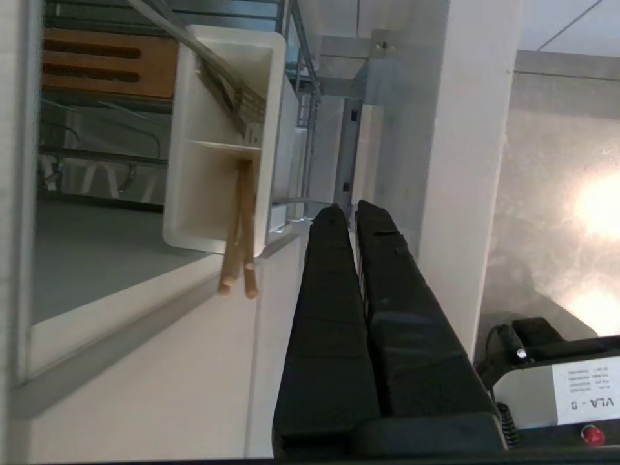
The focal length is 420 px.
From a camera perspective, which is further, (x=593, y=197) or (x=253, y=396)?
(x=593, y=197)

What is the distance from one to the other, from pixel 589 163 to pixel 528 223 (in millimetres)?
157

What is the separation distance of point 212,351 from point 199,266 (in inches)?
2.74

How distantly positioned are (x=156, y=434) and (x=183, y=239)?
0.475 feet

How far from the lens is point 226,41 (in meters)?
0.34

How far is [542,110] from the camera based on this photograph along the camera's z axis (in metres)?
0.79

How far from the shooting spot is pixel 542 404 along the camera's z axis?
0.62 meters

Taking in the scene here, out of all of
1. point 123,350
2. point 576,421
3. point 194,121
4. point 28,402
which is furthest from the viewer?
point 576,421

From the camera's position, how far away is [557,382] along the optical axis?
2.021 feet

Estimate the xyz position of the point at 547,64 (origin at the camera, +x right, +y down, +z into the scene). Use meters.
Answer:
(0.443, -0.313, 0.778)

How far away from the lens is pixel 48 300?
191 mm

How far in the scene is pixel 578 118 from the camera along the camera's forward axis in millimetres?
780

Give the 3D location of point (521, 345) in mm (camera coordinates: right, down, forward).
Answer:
(338, 181, 662)

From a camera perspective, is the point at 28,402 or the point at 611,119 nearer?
the point at 28,402

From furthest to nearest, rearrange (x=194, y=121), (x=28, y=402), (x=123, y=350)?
(x=194, y=121) > (x=123, y=350) > (x=28, y=402)

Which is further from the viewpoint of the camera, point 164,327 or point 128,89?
point 128,89

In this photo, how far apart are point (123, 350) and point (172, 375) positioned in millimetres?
61

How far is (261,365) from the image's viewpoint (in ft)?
1.62

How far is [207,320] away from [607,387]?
2.015ft

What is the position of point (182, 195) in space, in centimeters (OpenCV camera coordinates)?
(-10.2, -2.9, 33.8)

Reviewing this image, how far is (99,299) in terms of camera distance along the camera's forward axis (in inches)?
8.08

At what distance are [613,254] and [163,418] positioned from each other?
2.864 feet

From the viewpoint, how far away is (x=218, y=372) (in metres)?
0.35
